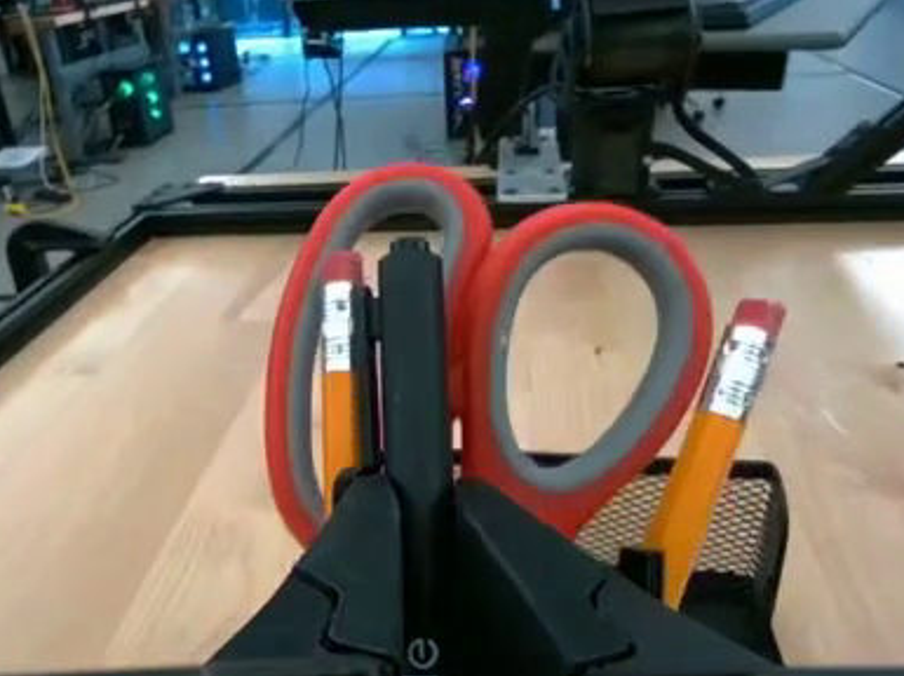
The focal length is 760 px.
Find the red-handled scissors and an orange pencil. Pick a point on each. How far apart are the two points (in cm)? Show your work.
Red-handled scissors: at (567, 491), depth: about 11.3 cm
Orange pencil: at (717, 426), depth: about 11.7 cm
Difference in the image plane: about 2.6 cm
Depth difference = 11.7 - 11.3 = 0.4 cm
Total distance = sqrt(difference in the image plane^2 + depth difference^2) = sqrt(2.6^2 + 0.4^2) = 2.6 cm
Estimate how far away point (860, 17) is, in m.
0.919
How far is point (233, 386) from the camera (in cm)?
40.0
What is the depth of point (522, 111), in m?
0.671
